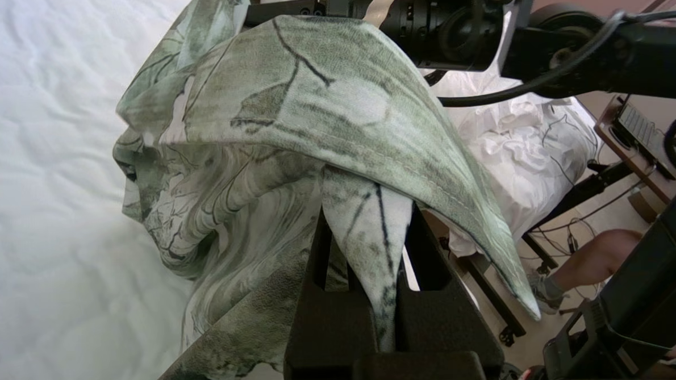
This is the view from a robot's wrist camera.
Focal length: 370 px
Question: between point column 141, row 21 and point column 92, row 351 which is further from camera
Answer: Point column 141, row 21

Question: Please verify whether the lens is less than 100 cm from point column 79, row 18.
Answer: Yes

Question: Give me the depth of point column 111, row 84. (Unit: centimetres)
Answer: 53.8 cm

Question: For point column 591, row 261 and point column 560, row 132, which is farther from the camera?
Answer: Point column 591, row 261

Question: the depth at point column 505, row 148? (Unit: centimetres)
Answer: 113.2 cm

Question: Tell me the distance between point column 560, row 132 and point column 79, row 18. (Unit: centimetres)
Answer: 133.1 cm

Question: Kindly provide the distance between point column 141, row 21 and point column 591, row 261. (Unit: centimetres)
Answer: 177.0 cm

